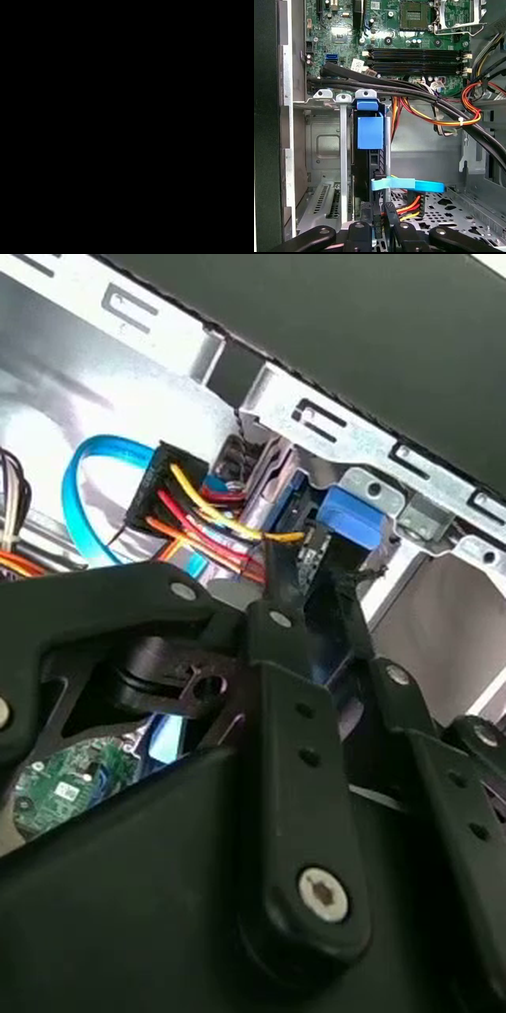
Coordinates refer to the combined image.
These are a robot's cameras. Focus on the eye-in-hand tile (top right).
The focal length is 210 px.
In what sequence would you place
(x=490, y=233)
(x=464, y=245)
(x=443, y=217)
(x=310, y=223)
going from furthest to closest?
(x=443, y=217) > (x=490, y=233) > (x=310, y=223) > (x=464, y=245)

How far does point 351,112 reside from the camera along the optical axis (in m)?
0.17

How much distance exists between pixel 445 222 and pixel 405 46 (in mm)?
242

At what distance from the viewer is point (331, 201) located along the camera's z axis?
0.24 metres

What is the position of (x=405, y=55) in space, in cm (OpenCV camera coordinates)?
(3.6, -10.2, 30.7)

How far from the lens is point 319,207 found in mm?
224

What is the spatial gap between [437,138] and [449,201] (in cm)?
9.8

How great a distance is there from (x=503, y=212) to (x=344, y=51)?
29.5 cm

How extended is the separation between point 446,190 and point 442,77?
174 millimetres

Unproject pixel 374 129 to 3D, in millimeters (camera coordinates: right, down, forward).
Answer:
(-5, 3, 169)

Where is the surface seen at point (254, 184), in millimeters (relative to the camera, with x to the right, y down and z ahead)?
(-90, 42, 142)

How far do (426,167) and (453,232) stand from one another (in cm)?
24.0

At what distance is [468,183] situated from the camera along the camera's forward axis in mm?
333

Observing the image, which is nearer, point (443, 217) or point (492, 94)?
point (443, 217)

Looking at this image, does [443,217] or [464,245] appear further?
[443,217]

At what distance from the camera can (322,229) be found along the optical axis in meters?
0.10

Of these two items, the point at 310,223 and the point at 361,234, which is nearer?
the point at 361,234

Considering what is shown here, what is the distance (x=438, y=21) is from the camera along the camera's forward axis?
31.0 centimetres

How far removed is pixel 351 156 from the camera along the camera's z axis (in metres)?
0.17

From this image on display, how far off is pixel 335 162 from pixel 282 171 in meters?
0.17

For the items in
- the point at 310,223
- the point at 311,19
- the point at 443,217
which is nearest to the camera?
the point at 310,223

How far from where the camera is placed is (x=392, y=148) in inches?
13.08

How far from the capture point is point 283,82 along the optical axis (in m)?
0.15
